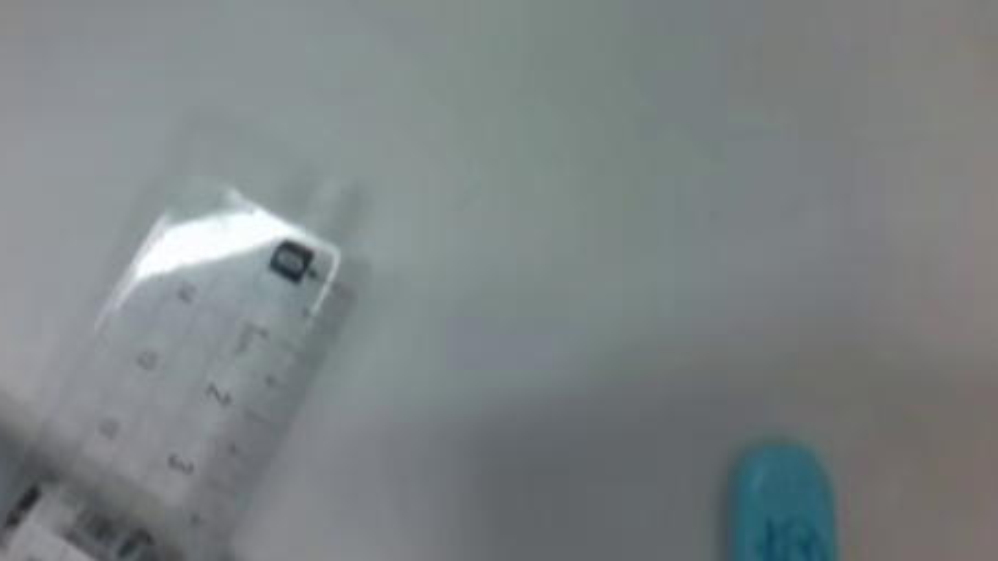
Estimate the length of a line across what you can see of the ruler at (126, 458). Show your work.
Actual size ≈ 3.0 cm
Endpoints: (52, 415), (236, 522)
Size in pixels = √((236 − 52)² + (522 − 415)²) = 213 px
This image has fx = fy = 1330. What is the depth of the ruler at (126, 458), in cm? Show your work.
Distance = focal length × actual size / size in pixels = 1330 × 3.0 / 213 = 18.7 cm
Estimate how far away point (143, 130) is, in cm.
19.7
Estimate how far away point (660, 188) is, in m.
0.201
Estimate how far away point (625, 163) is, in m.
0.202
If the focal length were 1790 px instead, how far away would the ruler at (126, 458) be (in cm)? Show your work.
Distance = focal length × actual size / size in pixels = 1790 × 3.0 / 213 = 25.2 cm
